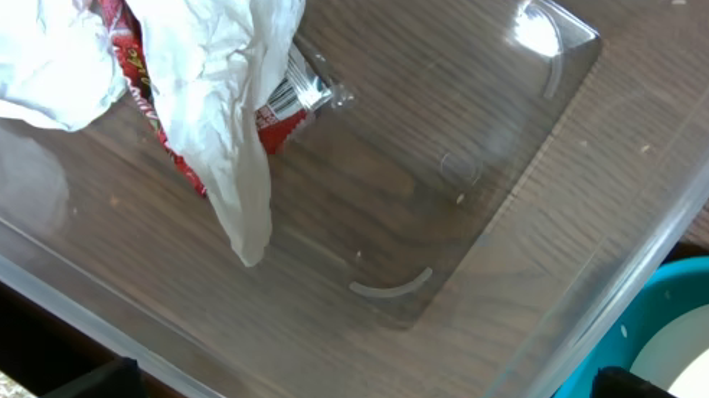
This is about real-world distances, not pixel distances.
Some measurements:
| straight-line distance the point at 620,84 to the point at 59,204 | 26.1 centimeters |
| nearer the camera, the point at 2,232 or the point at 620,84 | The point at 620,84 |
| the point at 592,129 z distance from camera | 20.0 centimeters |
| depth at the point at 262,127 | 20.1 centimeters |
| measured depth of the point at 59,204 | 22.6 centimeters |
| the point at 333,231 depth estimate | 21.5 centimeters |
